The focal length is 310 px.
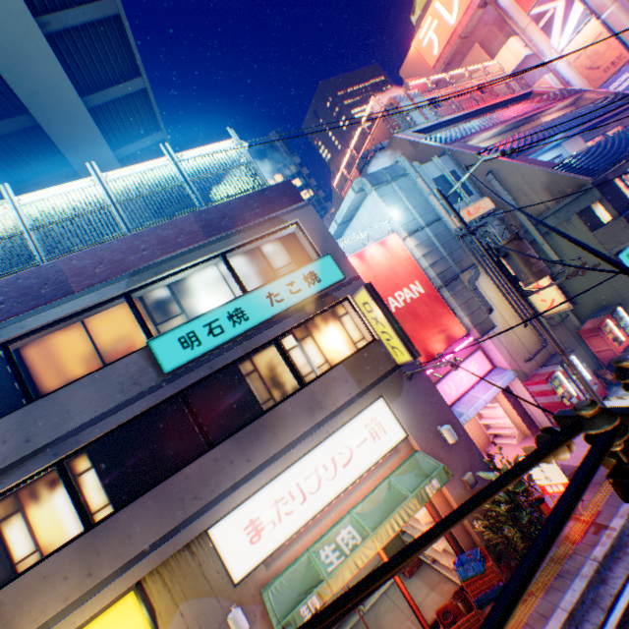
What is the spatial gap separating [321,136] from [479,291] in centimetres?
6775

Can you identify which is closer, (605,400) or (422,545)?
(422,545)

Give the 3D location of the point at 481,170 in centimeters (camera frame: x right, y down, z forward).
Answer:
(886, -765, 1672)

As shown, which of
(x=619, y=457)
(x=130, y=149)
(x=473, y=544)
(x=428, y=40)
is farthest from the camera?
(x=428, y=40)

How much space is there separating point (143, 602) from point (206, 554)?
1339 millimetres

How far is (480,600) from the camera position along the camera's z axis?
7.71 meters

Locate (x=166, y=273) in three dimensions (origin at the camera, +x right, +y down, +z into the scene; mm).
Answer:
(-4053, -1118, 8617)

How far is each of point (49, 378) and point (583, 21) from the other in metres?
41.3

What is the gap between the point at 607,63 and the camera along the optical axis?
25.1 metres

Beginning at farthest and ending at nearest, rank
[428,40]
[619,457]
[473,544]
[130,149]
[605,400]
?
[428,40]
[130,149]
[605,400]
[473,544]
[619,457]

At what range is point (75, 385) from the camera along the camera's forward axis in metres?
7.22

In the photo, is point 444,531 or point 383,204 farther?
point 383,204

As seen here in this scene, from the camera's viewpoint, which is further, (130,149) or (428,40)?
(428,40)

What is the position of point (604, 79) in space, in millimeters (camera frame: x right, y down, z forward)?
(23634, -19155, 25594)

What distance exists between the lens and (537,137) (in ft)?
58.8

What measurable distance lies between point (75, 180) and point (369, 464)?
23.1 meters

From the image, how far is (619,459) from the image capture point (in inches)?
40.0

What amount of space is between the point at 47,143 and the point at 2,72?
513 centimetres

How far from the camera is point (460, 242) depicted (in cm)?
1430

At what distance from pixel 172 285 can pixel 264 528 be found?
6.80 m

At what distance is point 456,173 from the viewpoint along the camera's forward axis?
1583cm

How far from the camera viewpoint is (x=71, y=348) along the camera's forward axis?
798 centimetres

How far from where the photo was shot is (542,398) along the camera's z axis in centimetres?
1225
